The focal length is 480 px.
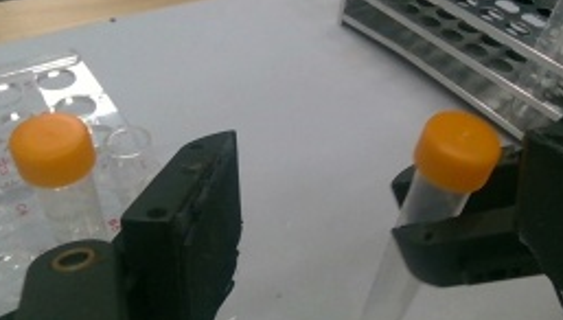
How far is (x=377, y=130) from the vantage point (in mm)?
342

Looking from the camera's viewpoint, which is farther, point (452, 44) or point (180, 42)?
point (180, 42)

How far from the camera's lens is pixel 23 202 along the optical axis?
189mm

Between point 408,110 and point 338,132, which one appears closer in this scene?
point 338,132

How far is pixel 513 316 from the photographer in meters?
0.243

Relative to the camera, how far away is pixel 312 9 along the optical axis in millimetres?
457

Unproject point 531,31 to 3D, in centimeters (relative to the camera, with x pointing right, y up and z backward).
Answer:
(17.8, 9.2, -32.1)

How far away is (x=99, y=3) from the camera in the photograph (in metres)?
0.467

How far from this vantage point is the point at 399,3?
0.394 meters

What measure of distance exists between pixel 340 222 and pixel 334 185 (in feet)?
0.096

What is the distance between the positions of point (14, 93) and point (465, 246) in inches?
8.18

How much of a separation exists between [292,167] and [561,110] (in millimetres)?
189

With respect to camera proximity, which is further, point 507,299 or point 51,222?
point 507,299

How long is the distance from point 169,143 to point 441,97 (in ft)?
0.706

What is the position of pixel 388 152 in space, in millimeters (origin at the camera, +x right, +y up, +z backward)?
(75, 5, -326)

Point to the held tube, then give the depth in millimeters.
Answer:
(434, 213), 131 millimeters

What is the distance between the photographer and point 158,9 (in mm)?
429

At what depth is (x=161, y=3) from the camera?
47.8 centimetres
